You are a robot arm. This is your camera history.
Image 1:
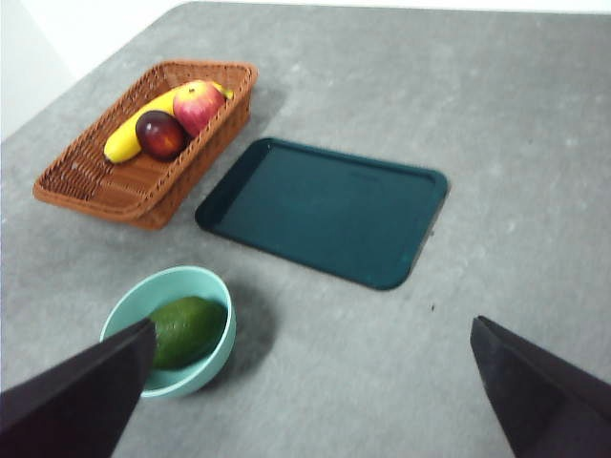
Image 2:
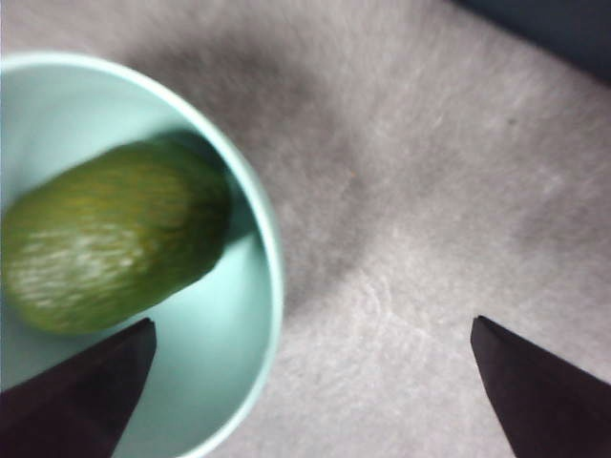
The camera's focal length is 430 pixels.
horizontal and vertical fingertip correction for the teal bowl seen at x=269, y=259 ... 12 millimetres to the left, 24 millimetres up
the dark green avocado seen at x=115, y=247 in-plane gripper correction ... 56 millimetres to the left, 23 millimetres up
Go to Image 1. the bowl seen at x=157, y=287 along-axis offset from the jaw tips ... 264 millimetres
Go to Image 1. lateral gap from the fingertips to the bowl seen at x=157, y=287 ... 151 millimetres to the left
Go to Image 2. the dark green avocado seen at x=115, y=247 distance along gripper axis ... 7 millimetres
